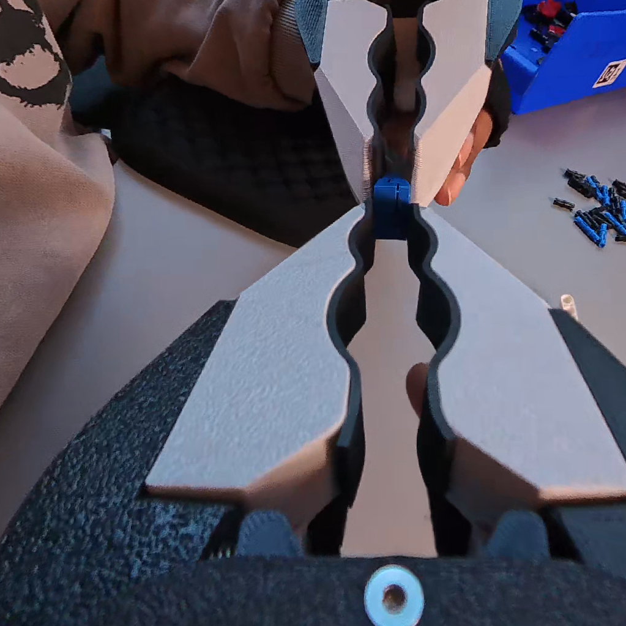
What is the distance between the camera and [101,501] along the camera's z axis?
7.1cm

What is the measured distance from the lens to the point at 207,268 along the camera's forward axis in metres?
0.281

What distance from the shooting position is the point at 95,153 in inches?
11.88

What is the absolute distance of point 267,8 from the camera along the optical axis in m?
0.297

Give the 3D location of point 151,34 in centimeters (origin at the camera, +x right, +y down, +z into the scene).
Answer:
(-10.4, -19.1, 33.3)

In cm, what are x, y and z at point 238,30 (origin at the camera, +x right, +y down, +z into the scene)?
(-4.4, -18.3, 30.6)

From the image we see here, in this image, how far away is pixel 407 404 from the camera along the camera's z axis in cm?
24.8

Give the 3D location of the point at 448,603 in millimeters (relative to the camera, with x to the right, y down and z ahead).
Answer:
(14, 28, 52)

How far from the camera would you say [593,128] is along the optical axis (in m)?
0.421

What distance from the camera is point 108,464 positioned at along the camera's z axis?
7.5 centimetres

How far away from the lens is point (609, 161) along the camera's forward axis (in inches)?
15.53

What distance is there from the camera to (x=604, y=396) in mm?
71
